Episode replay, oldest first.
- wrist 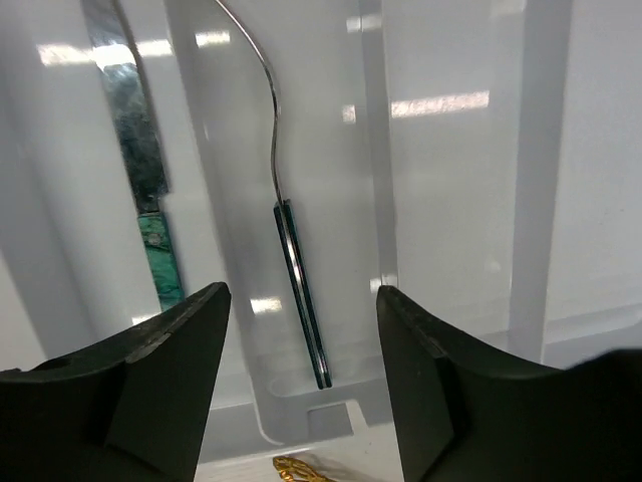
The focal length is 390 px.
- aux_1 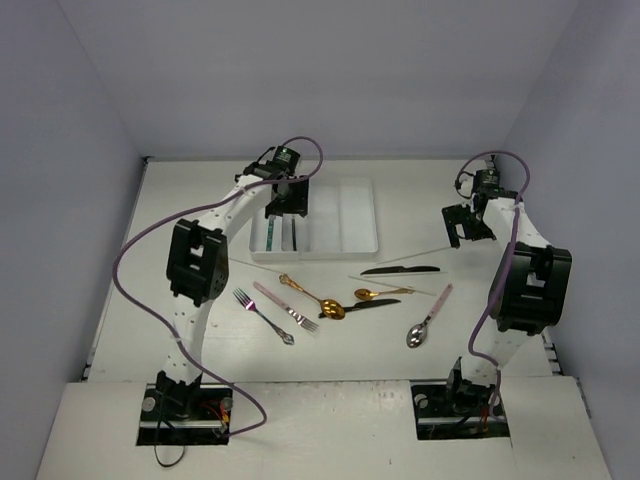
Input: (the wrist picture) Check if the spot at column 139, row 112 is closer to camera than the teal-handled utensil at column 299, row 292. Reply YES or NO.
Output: YES.
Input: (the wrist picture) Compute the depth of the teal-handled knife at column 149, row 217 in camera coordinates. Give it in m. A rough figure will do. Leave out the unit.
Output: 0.19
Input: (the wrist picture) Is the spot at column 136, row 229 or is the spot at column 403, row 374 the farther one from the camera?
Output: spot at column 136, row 229
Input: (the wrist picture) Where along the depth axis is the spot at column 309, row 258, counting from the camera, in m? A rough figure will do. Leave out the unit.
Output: 0.21
